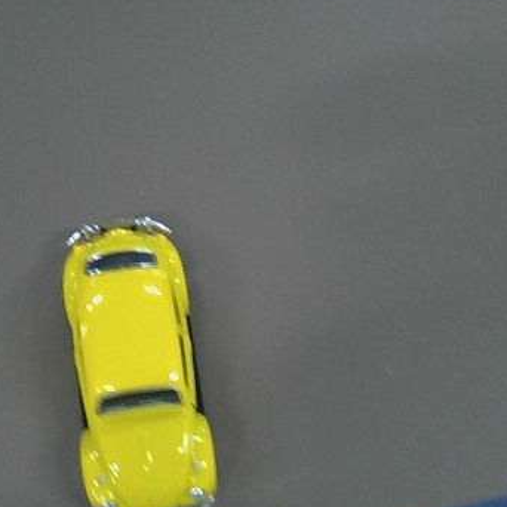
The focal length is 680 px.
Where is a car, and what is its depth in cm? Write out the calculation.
Position in the image: (146, 446)
Opposite edges: (78, 380), (195, 365)
Span in pixels = sqrt((195 - 78)^2 + (380 - 365)^2) = 118 px
Real span: about 4.1 cm
Distance = focal length * real span / span in pixels = 680 * 4.1 / 118 = 23.6 cm
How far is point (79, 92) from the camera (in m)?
0.302
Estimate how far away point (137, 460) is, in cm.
23.3
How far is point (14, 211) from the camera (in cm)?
28.8
